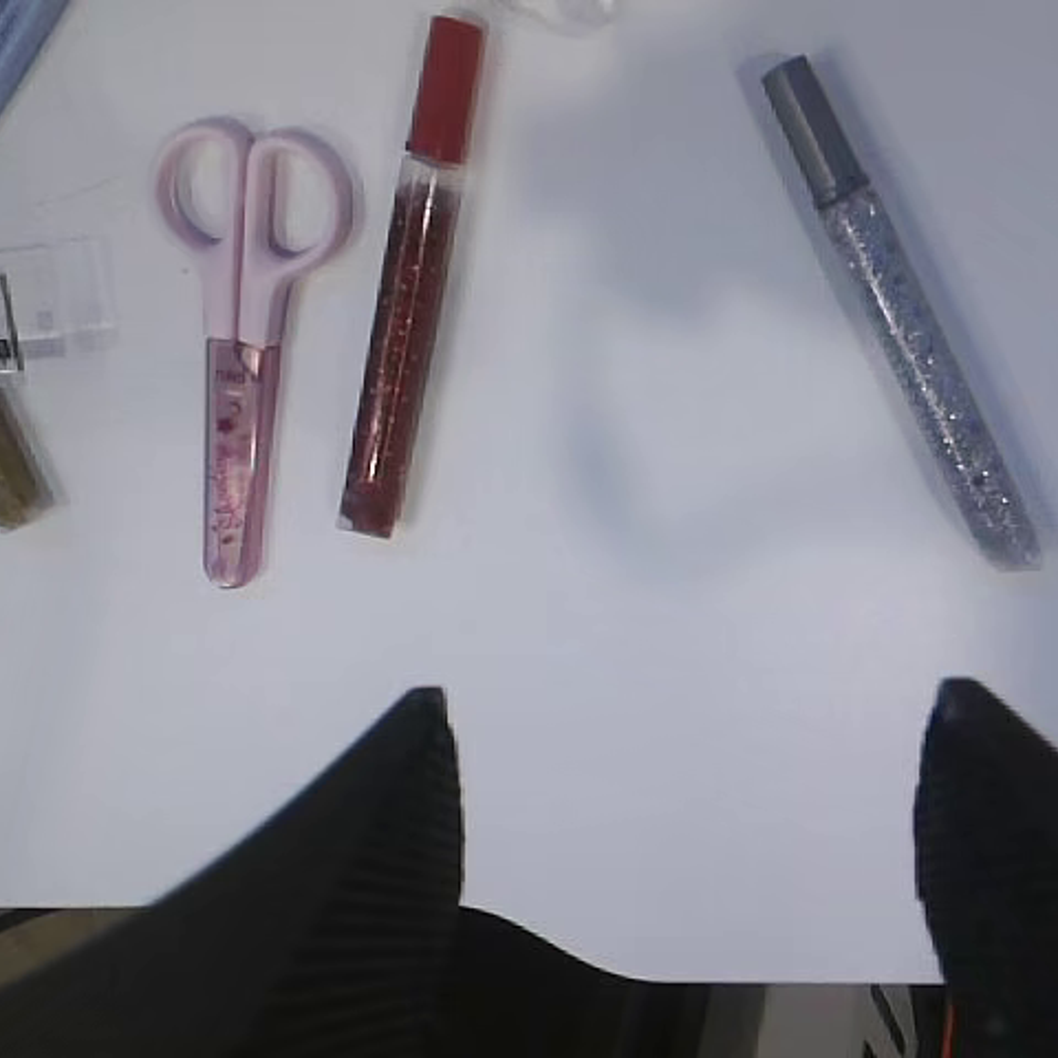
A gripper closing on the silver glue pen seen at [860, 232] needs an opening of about 1.4 cm.
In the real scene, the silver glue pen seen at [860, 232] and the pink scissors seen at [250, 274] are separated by 15.6 cm, point to point.
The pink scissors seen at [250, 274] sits 28.0 cm from the camera.
